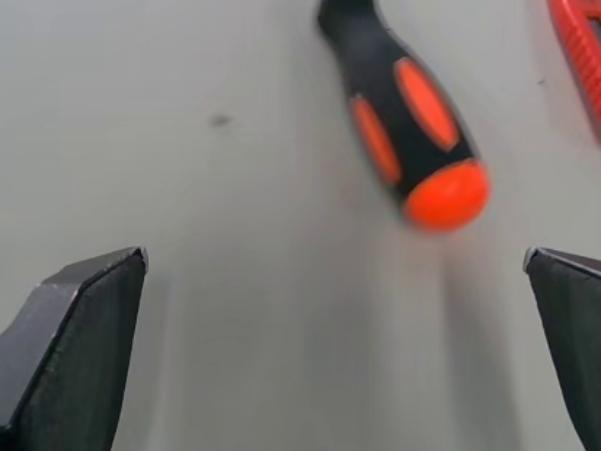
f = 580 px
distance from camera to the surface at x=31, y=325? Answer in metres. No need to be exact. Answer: 0.07
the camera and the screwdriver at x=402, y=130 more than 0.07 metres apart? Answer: Yes
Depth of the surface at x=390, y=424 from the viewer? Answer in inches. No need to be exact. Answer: 4
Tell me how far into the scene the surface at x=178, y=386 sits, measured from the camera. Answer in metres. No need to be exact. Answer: 0.11
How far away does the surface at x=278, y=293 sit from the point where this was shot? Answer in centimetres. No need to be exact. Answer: 12
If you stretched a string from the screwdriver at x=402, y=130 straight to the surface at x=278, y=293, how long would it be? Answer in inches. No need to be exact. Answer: 2
